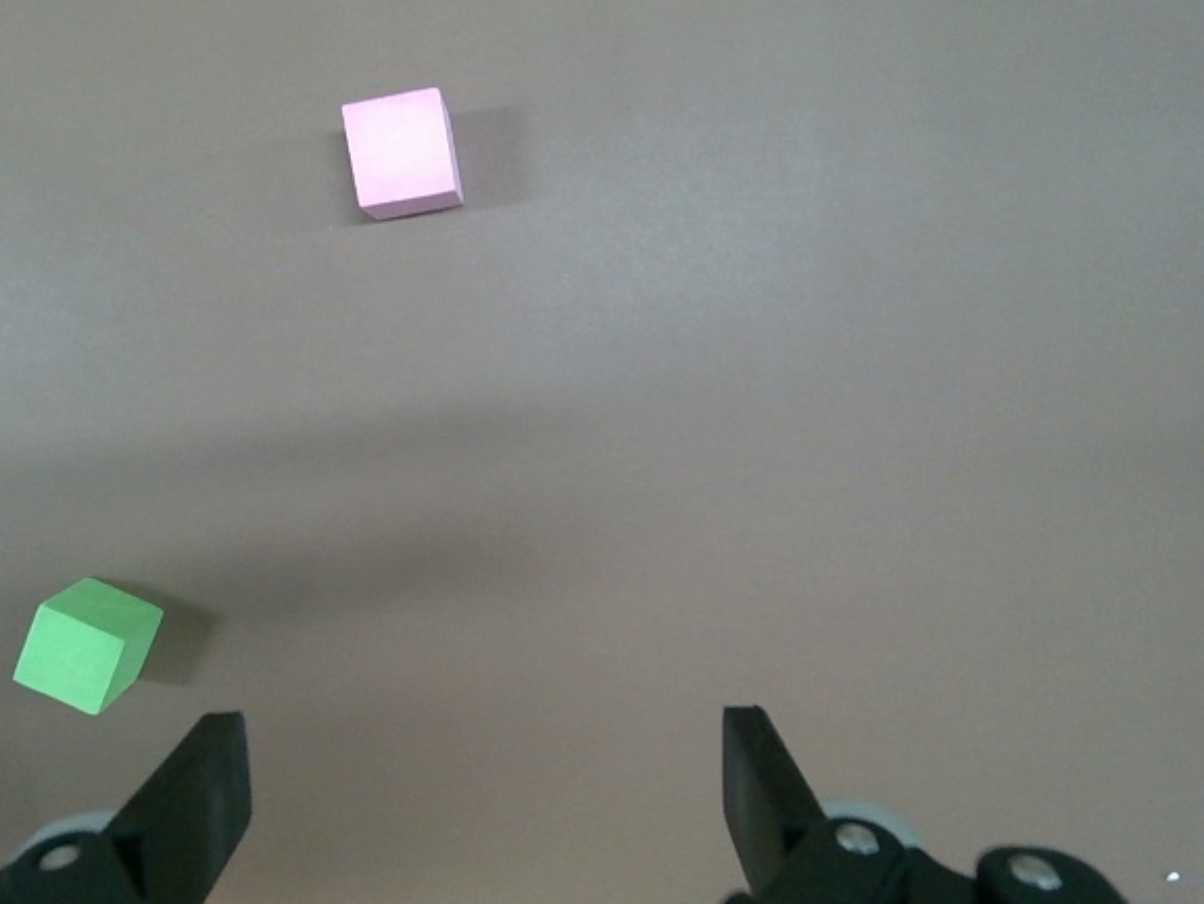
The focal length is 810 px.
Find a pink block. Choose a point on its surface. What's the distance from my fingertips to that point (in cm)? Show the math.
Where the fingertips would meet: pixel (488, 719), depth ≈ 16.4 cm
Pink block: pixel (399, 134), depth ≈ 48.4 cm
Ahead = object depth − fingertip depth = 48.4 − 16.4 = 32.0 cm
Right of the fingertips ≈ -7.5 cm
Down from the fingertips ≈ -23.4 cm
Distance = √(ahead² + right² + down²) = √(32.0² + (-7.5)² + (-23.4)²) = 40.3 cm
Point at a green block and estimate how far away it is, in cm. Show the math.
Location: (88, 639)
Edges: (63, 700), (112, 587)
Apparent span = √((112 − 63)² + (700 − 587)²) = 123 px
True span ≈ 7.9 cm
Distance from the camera = focal length × true span ÷ apparent span = 810 × 7.9 ÷ 123 = 52.0 cm
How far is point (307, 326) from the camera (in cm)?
55.6
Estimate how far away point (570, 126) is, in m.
0.536
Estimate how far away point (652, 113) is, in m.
0.534
